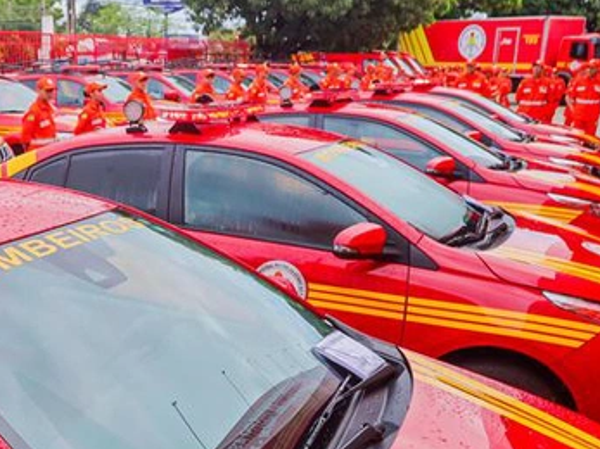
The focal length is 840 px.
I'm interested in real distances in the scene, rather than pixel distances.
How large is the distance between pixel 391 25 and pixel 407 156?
75.9ft

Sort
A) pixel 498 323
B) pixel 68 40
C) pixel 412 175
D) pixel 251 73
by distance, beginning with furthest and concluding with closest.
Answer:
pixel 68 40, pixel 251 73, pixel 412 175, pixel 498 323

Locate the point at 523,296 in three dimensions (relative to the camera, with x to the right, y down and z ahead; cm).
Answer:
(93, 33, 399)

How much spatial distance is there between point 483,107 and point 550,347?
7.75 m

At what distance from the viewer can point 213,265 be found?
2.58 meters

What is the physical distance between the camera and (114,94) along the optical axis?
1453cm

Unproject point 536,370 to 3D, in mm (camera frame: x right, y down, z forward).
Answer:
(1005, 658, 4002)

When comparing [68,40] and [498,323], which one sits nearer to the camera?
[498,323]

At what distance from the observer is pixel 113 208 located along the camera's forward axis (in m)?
2.58

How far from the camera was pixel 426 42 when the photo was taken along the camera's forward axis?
38350mm

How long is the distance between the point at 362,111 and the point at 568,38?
3076 cm

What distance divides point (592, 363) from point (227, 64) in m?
23.6

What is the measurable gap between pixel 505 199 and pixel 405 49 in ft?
103

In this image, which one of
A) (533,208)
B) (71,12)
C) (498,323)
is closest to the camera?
(498,323)

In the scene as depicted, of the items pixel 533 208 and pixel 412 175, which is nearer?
pixel 412 175

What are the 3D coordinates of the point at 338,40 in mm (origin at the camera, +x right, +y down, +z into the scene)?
(1024, -6065, 29753)

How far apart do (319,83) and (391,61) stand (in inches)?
256

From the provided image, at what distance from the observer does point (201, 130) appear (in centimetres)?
469

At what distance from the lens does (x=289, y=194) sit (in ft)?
14.3

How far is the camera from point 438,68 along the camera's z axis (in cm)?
3434

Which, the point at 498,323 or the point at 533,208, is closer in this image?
the point at 498,323

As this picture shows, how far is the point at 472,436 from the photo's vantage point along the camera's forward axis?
2.18 m

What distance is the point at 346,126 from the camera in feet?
25.0
